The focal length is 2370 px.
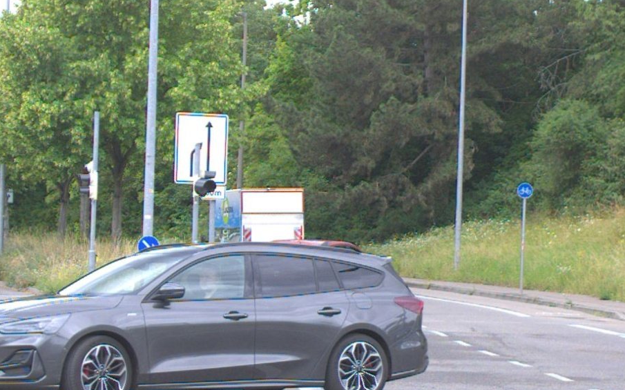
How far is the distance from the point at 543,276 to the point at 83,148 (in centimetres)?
1685

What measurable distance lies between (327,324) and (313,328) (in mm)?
146

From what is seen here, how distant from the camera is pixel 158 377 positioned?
20.3 m

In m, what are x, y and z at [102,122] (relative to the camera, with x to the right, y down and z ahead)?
(-5.51, -1.90, 62.10)

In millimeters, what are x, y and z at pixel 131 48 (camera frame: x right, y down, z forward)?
(-4895, -3945, 64159)

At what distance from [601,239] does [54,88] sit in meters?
24.0

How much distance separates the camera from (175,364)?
66.9 ft

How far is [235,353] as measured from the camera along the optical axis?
816 inches

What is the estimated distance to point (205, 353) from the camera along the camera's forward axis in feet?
67.4

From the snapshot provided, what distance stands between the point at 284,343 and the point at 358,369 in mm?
833

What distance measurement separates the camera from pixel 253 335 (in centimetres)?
2076

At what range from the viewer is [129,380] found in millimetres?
20273

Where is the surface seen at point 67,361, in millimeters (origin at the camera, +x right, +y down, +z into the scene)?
(-2098, 1418, 20200)

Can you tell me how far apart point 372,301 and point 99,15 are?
142ft

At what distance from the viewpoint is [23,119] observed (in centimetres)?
7211

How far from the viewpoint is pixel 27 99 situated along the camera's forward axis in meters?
65.7

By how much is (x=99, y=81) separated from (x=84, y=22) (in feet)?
8.30

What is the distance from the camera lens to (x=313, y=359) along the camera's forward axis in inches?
833
